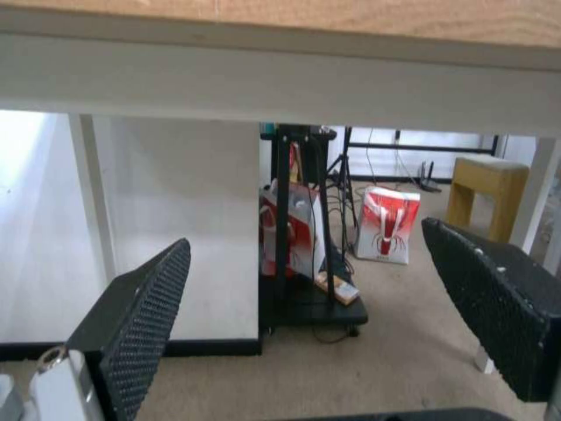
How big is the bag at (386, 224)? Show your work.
True size ≈ 27.5 cm
Opposite edges: (358, 220), (411, 229)
Size in the image = √((411 - 358)² + (229 - 220)²) = 54 px
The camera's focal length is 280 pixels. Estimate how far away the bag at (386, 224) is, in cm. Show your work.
Distance = focal length · true size / size in the image = 280 · 27.5 / 54 = 142.6 cm
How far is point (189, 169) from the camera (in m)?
0.815
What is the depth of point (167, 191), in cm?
82.5
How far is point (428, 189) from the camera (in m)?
2.946
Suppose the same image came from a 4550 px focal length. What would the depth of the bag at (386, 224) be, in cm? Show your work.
Distance = focal length · true size / size in the image = 4550 · 27.5 / 54 = 2317.1 cm
